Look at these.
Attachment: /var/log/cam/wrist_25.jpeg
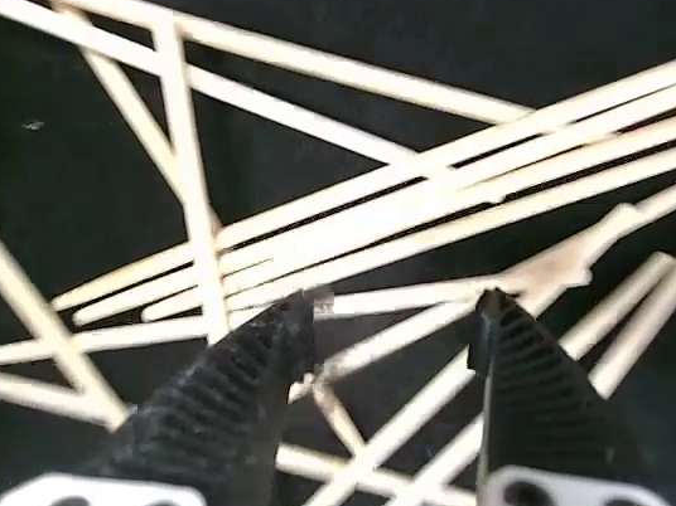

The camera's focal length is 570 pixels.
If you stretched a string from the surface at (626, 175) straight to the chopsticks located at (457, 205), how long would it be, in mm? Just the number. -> 48
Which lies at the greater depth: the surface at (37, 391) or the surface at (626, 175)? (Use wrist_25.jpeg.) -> surface at (37, 391)
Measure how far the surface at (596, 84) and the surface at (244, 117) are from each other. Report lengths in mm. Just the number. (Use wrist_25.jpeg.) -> 98
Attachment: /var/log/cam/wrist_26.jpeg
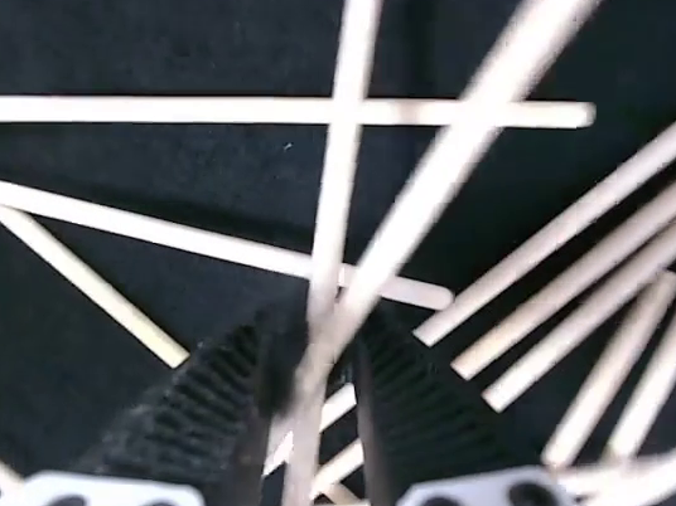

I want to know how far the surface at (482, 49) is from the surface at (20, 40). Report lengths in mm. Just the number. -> 110
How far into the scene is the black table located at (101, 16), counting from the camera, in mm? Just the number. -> 134
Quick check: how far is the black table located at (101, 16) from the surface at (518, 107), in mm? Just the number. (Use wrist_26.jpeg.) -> 101
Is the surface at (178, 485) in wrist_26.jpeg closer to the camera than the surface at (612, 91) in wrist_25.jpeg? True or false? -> true
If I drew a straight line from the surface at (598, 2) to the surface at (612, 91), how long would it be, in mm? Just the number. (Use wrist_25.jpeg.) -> 23
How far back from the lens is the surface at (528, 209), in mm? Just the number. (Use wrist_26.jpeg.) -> 143
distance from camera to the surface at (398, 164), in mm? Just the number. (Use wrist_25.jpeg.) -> 162
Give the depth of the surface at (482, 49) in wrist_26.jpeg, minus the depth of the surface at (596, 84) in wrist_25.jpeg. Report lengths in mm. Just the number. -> -22
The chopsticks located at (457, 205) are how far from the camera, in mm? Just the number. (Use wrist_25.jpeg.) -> 166
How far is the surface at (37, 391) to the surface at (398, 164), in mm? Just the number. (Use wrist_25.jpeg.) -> 145
